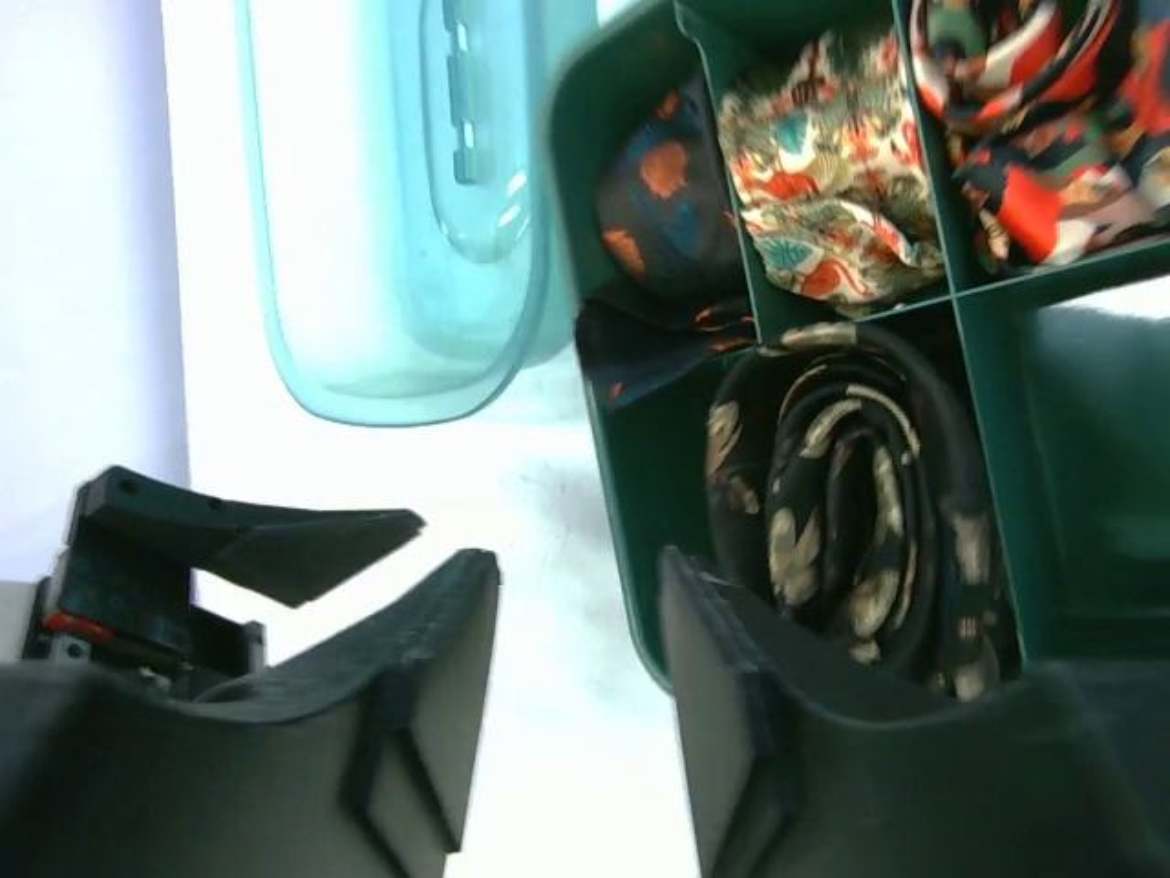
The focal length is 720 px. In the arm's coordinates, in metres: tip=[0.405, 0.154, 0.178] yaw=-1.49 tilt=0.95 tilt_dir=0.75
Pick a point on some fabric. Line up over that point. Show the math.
Fabric: at (850, 502)
Where the gripper would land: (753, 465)
Offset right in the picture ≈ 0.030 m
Offset up in the picture ≈ -0.005 m
Picture right, in the arm's axes = (cos(yaw), sin(yaw)) = (cos(-1.49), sin(-1.49)) = (0.081, -0.997)
Picture up, in the arm's axes = (-sin(yaw), cos(yaw)) = (0.997, 0.081)
Move = offset right * picture right + offset up * picture up = 0.030 * (0.081, -0.997) + (-0.005) * (0.997, 0.081) = (-0.003, -0.030) m
New position = tip + move = (0.405, 0.154) + (-0.003, -0.030) = (0.402, 0.124) m
Length of the move = sqrt((-0.003)^2 + (-0.030)^2) = 0.030 m
Lined up before the move (within 0.02 m)? 0.030 >= 0.02, so no
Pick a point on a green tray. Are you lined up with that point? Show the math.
Green tray: at (1057, 361)
Where the gripper would land: (753, 465)
Offset right in the picture ≈ 0.062 m
Offset up in the picture ≈ 0.029 m
Picture right, in the arm's axes = (cos(yaw), sin(yaw)) = (cos(-1.49), sin(-1.49)) = (0.081, -0.997)
Picture up, in the arm's axes = (-sin(yaw), cos(yaw)) = (0.997, 0.081)
Move = offset right * picture right + offset up * picture up = 0.062 * (0.081, -0.997) + 0.029 * (0.997, 0.081) = (0.034, -0.059) m
New position = tip + move = (0.405, 0.154) + (0.034, -0.059) = (0.439, 0.095) m
Length of the move = sqrt(0.034^2 + (-0.059)^2) = 0.068 m
Lined up (within 0.02 m)? 0.068 >= 0.02, so no
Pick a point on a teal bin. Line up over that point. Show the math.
Teal bin: at (412, 269)
Where the gripper would land: (753, 465)
Offset right in the picture ≈ -0.295 m
Offset up in the picture ≈ 0.068 m
Picture right, in the arm's axes = (cos(yaw), sin(yaw)) = (cos(-1.49), sin(-1.49)) = (0.081, -0.997)
Picture up, in the arm's axes = (-sin(yaw), cos(yaw)) = (0.997, 0.081)
Move = offset right * picture right + offset up * picture up = -0.295 * (0.081, -0.997) + 0.068 * (0.997, 0.081) = (0.044, 0.300) m
New position = tip + move = (0.405, 0.154) + (0.044, 0.300) = (0.449, 0.454) m
Length of the move = sqrt(0.044^2 + 0.300^2) = 0.303 m
Lined up before the move (within 0.02 m)? 0.303 >= 0.02, so no
